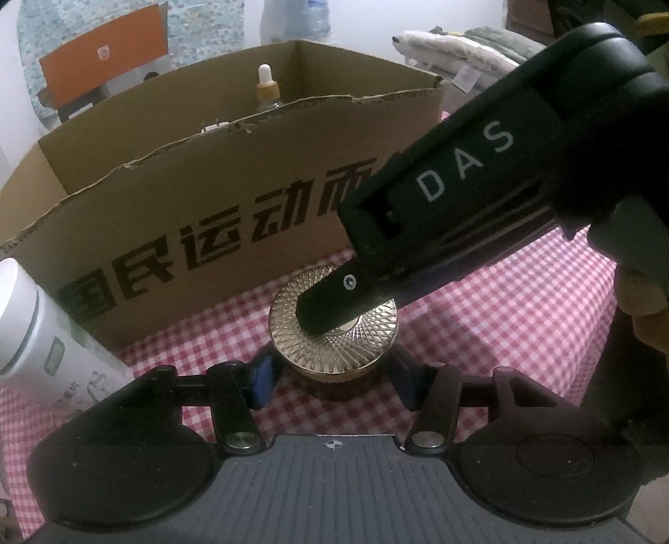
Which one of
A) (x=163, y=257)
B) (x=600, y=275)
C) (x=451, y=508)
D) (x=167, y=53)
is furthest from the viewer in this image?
(x=167, y=53)

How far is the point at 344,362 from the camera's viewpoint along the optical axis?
12.2 centimetres

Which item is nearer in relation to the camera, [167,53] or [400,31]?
[167,53]

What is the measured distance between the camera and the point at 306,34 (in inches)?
50.72

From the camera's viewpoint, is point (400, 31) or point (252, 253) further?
point (400, 31)

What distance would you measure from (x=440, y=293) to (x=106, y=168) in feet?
1.11

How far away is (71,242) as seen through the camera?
0.332 ft

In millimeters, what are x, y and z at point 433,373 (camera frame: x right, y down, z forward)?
(33, 34, 103)

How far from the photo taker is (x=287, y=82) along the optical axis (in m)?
0.29

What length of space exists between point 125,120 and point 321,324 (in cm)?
29.1

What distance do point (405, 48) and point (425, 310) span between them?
729mm

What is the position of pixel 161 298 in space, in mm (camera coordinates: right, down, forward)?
(-101, 13, 158)

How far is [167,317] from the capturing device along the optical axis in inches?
6.80

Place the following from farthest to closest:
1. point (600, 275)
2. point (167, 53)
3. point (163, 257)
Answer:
1. point (167, 53)
2. point (600, 275)
3. point (163, 257)

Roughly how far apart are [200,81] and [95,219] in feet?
0.74

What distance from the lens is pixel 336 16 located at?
1.38 metres

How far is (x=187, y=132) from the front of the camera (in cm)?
27.9

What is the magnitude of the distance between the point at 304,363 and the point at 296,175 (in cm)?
8.9

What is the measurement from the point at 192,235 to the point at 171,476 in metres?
0.12

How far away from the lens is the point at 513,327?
173mm

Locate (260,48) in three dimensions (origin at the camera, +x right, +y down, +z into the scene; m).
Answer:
(-0.079, -0.231, 0.250)

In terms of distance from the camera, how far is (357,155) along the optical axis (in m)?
0.16

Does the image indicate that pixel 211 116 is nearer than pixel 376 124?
No
